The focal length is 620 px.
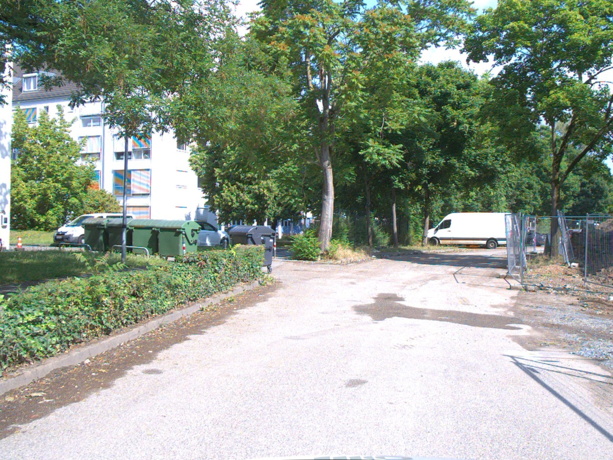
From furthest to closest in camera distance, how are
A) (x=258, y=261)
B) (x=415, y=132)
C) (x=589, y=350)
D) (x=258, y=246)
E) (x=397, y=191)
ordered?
(x=397, y=191)
(x=415, y=132)
(x=258, y=246)
(x=258, y=261)
(x=589, y=350)

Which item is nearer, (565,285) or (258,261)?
(258,261)

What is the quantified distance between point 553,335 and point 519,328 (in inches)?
26.5

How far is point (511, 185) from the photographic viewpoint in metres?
57.0

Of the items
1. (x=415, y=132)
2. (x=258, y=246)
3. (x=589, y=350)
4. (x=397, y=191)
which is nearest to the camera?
(x=589, y=350)

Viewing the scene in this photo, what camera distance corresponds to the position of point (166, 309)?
9.49 m

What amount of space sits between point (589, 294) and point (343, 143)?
45.6 ft

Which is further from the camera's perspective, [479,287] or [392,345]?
[479,287]

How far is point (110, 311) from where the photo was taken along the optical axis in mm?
7600

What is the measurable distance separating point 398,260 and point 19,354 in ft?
81.3

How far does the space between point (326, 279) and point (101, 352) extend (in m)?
12.8

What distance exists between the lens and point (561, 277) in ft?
70.3

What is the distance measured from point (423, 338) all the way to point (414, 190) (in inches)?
1151

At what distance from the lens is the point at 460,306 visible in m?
13.7

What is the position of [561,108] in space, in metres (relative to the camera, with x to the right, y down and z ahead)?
(8.91, -4.05, 21.25)

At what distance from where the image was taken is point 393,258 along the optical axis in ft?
103

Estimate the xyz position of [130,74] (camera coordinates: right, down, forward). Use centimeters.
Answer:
(-228, -192, 809)

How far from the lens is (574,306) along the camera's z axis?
46.3 ft

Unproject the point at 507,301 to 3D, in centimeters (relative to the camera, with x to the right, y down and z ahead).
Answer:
(484, 164, 1472)

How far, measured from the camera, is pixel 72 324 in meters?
6.82

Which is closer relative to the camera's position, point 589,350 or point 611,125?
point 589,350

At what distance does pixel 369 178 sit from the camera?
118 ft

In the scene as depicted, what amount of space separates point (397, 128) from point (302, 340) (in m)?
17.5
